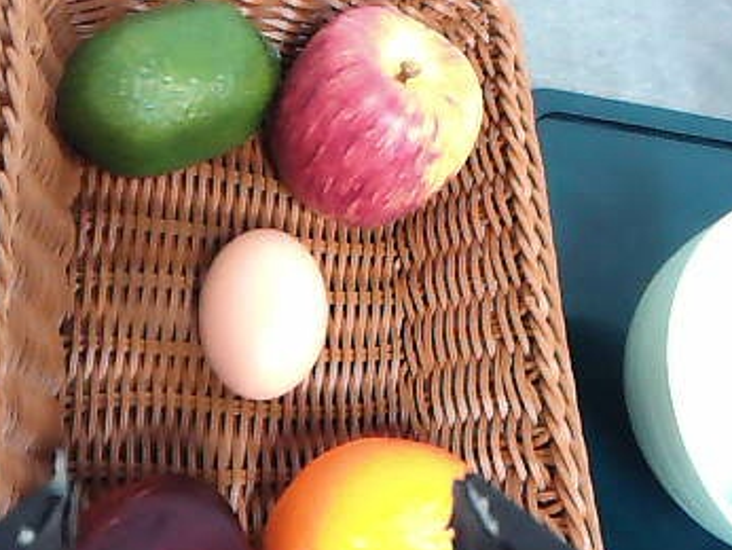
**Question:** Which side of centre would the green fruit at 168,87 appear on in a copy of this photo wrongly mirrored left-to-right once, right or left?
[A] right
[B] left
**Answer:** [A]

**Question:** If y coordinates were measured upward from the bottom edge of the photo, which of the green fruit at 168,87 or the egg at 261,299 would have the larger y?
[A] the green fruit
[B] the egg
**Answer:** [A]

